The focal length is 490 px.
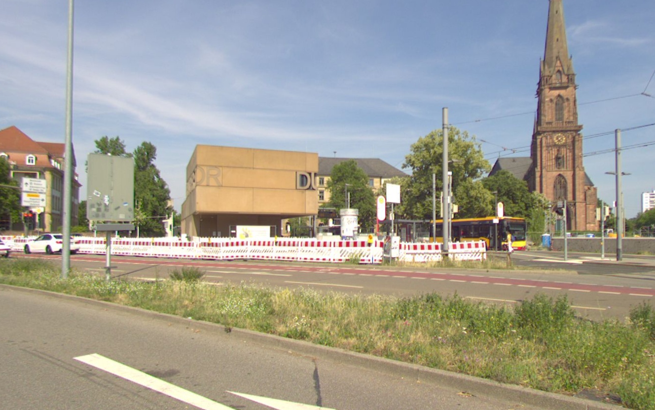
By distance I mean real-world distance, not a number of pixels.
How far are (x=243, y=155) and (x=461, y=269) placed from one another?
2196 centimetres

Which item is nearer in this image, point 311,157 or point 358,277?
point 358,277

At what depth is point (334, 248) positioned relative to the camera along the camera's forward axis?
955 inches

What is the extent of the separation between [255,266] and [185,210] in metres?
25.5

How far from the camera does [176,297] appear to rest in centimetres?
1026

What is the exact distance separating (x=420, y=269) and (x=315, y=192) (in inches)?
796

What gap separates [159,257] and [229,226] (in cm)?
833

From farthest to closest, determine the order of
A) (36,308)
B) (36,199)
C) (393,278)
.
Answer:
(36,199) > (393,278) > (36,308)

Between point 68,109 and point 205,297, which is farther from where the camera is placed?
point 68,109

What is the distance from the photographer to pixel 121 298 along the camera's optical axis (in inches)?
412

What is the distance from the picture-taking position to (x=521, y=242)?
3999 cm

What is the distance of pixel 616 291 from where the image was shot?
40.7ft

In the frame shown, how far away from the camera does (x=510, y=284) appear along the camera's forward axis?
14016 mm

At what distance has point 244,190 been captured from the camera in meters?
36.6

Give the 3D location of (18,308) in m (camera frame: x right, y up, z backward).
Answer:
(-5.97, -1.95, -9.79)

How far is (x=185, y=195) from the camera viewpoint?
155 ft

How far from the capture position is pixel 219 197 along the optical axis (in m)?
36.0

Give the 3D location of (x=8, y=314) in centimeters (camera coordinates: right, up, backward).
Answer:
(-574, -193, -913)

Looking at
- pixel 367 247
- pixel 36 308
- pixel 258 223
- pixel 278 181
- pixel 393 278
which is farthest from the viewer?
pixel 258 223

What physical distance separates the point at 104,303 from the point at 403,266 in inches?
513

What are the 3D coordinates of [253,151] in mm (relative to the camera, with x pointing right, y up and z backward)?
(-5455, 3838, -37039)

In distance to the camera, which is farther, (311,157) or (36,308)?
(311,157)

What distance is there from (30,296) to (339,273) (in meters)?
9.83
